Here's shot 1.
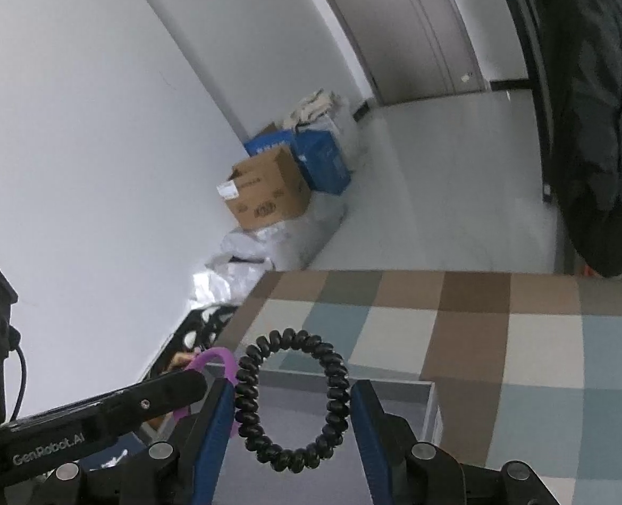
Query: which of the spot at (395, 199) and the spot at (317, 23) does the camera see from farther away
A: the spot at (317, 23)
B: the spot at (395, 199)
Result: A
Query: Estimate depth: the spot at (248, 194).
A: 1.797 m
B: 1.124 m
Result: B
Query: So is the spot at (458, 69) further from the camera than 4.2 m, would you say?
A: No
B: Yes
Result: A
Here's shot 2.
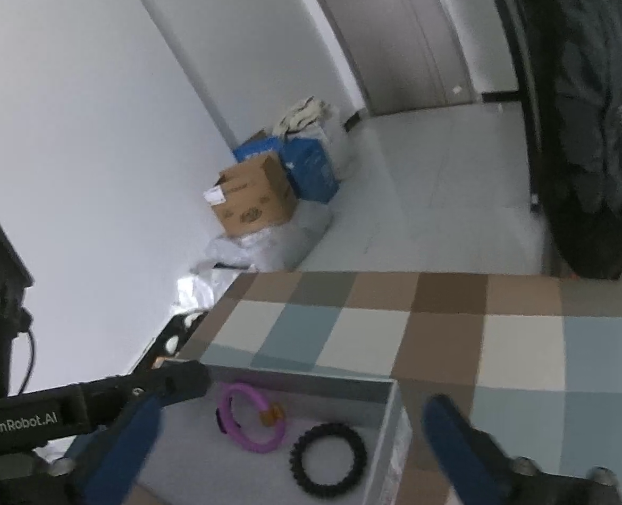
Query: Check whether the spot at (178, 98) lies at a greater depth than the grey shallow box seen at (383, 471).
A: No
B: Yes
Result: B
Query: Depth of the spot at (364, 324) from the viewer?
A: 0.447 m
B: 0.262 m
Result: B
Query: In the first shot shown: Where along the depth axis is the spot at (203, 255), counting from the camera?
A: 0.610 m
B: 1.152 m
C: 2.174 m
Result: B
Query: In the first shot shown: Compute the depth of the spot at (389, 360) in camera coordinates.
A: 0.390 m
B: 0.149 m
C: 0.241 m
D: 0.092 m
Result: C
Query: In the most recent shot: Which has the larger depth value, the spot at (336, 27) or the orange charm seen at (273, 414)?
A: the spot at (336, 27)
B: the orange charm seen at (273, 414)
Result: A
